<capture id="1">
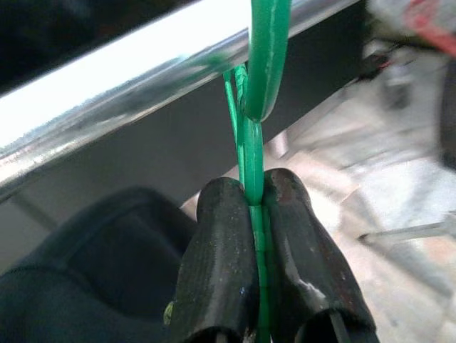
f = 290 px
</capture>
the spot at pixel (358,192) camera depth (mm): 959
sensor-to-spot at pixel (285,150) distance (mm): 1128
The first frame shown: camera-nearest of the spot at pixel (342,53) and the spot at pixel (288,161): spot at pixel (342,53)
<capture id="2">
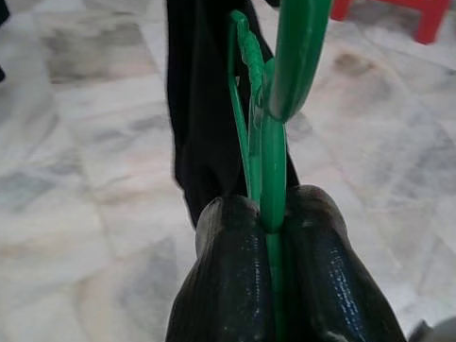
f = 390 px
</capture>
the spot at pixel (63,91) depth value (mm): 1105
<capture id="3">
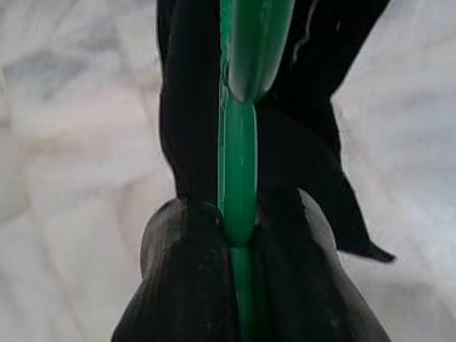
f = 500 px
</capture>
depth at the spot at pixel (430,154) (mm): 817
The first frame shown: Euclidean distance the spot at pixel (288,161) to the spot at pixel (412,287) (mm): 550
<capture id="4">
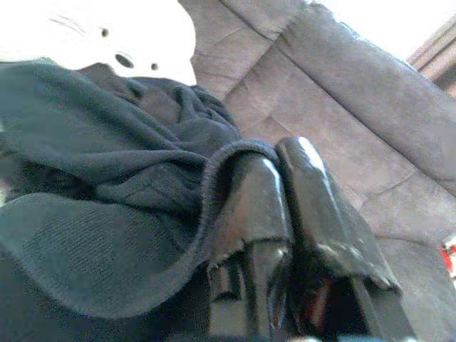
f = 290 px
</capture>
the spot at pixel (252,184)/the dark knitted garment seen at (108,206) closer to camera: spot at pixel (252,184)
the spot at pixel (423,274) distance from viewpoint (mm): 805
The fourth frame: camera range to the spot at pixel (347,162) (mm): 888
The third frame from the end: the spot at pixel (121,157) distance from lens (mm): 980
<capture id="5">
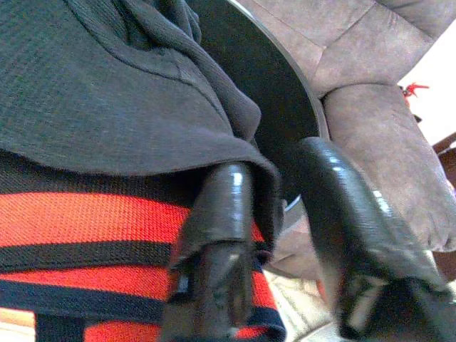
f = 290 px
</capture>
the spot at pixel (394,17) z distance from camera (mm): 846
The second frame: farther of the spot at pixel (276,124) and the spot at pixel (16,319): spot at pixel (16,319)
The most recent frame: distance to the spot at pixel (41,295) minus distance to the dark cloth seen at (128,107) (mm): -22
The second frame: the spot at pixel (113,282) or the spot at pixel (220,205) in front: spot at pixel (220,205)
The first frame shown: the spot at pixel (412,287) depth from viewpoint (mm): 760
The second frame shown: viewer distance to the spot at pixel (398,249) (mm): 886
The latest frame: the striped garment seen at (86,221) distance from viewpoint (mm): 79
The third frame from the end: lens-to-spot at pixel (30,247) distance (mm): 852
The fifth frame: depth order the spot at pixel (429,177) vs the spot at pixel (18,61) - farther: spot at pixel (429,177)
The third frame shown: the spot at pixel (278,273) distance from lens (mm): 67
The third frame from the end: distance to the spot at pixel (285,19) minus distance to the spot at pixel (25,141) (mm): -845
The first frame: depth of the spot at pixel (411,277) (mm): 775
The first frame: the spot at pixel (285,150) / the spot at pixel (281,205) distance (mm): 1074
